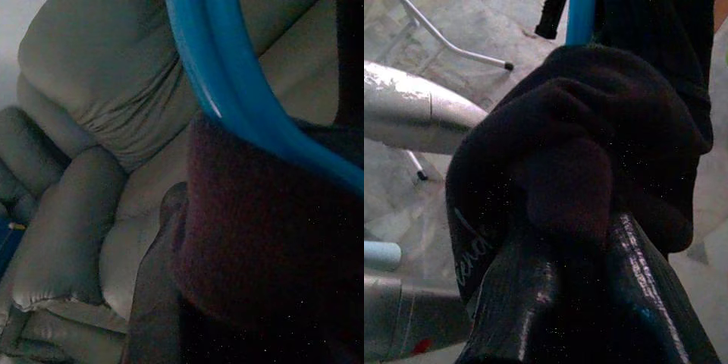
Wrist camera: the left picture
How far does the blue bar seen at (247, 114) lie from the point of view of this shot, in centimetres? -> 6.1cm
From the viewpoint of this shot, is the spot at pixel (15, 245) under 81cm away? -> no
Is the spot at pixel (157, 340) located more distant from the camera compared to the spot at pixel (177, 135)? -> no
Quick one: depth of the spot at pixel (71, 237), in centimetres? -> 78.1cm
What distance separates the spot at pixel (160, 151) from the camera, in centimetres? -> 91.3cm
